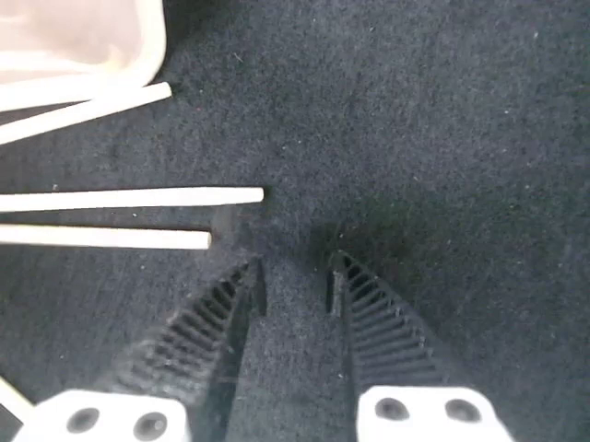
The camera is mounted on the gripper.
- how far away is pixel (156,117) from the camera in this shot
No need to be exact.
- Its depth is about 15cm.
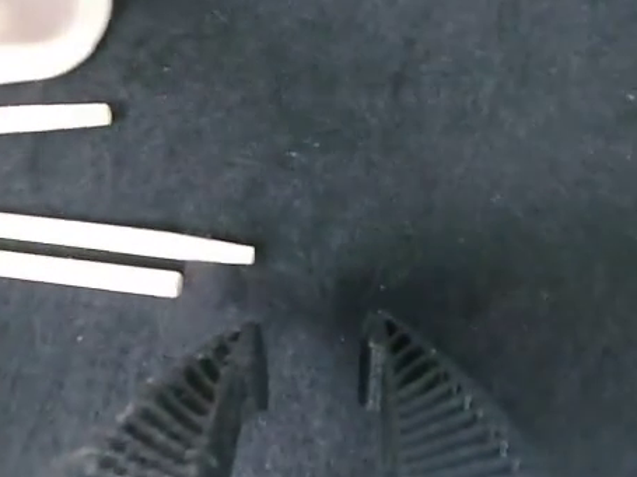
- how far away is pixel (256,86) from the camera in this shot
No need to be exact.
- Its depth is about 14cm.
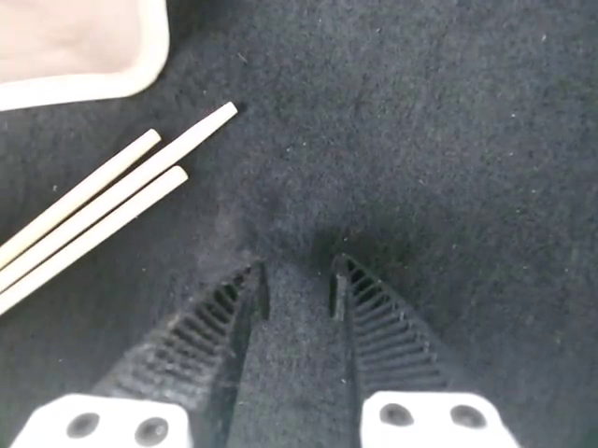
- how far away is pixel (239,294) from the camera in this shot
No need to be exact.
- Its depth is about 11cm.
